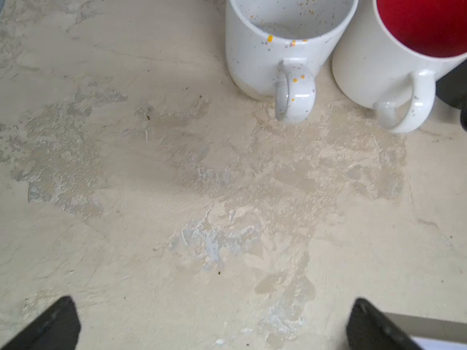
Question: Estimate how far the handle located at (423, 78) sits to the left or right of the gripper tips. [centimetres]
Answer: right: 14.9 cm

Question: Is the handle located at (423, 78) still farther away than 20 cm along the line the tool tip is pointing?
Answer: no

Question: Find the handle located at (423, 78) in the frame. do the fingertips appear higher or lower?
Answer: lower

